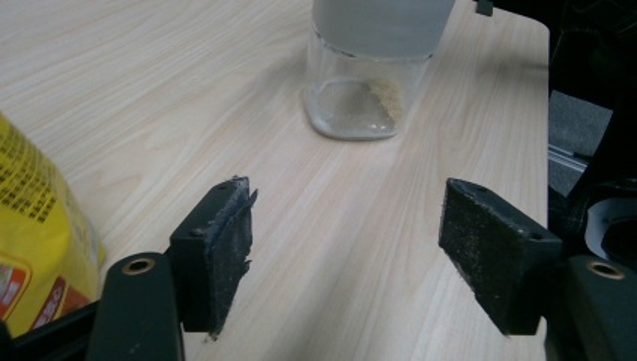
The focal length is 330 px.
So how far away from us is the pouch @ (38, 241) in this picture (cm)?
10.0
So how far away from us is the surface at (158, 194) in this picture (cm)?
18.7
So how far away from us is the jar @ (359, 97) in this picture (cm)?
20.6
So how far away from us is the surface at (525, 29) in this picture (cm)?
40.5
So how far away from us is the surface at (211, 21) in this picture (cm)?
32.0
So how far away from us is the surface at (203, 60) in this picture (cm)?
27.7
